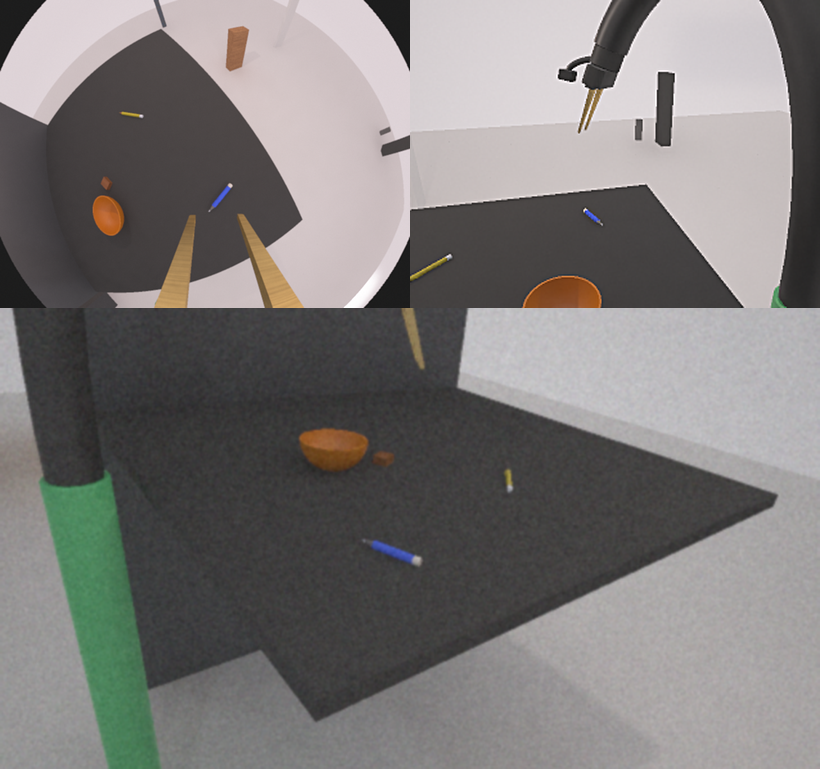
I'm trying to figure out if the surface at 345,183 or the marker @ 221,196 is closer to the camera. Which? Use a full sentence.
Between the surface at 345,183 and the marker @ 221,196, the lens is nearest to the marker @ 221,196.
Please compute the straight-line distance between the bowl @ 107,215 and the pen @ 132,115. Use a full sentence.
A string stretched from the bowl @ 107,215 to the pen @ 132,115 would measure 341 millimeters.
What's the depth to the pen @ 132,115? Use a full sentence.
Along the camera's viewing axis, the pen @ 132,115 is 394 millimeters out.
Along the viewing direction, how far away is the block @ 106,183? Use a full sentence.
The range from the camera to the block @ 106,183 is 350 millimeters.
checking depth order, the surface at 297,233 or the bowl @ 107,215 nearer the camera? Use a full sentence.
Comparing how far the surface at 297,233 and the bowl @ 107,215 are from the camera, the nearer is the bowl @ 107,215.
